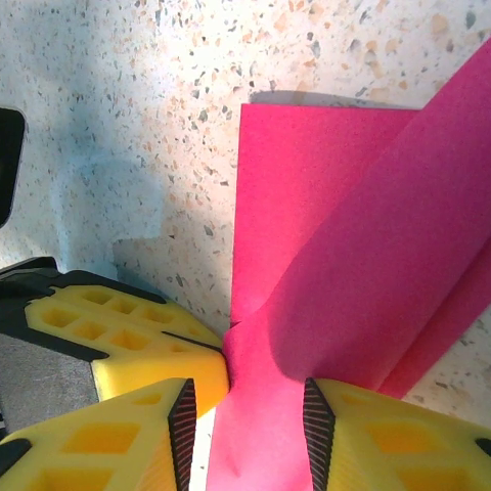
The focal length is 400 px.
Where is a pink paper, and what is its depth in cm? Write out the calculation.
Location: (357, 294)
Endpoints: (305, 218), (435, 311)
Apparent size = sqrt((435 - 305)^2 + (311 - 218)^2) = 160 px
True size: about 3.5 cm
Distance = focal length * true size / apparent size = 400 * 3.5 / 160 = 8.8 cm
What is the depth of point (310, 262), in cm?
9.6
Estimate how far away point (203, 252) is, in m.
0.133
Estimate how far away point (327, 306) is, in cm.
9.4
